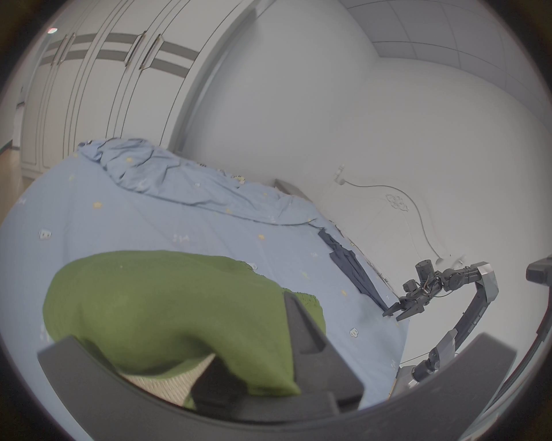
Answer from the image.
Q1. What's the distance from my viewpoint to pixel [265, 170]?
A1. Roughly 1.763 m.

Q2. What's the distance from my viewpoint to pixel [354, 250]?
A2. Roughly 1.169 m.

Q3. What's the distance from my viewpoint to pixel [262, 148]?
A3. Roughly 1.573 m.

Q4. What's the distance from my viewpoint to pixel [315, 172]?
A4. Roughly 1.815 m.

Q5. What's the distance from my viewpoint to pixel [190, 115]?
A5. Roughly 1.056 m.

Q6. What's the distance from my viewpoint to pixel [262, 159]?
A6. Roughly 1.662 m.

